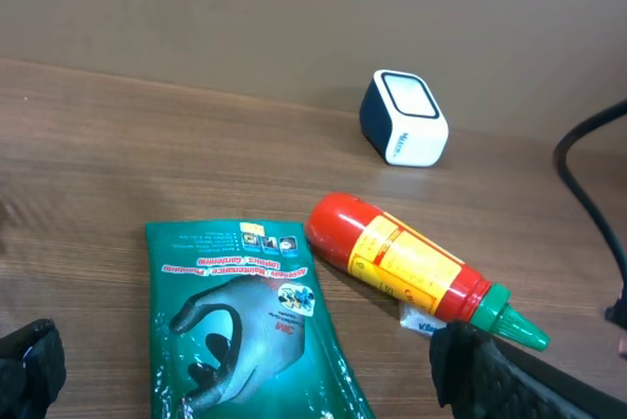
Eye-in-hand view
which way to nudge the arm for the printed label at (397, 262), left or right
right
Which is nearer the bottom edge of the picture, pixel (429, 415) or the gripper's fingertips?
pixel (429, 415)
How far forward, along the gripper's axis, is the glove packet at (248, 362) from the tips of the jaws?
approx. 4.1 in
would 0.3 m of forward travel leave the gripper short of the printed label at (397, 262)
nope
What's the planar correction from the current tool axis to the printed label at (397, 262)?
4.2 in to the right, 3.9 in down
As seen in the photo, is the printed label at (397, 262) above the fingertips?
yep
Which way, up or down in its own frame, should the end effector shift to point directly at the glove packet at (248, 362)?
down
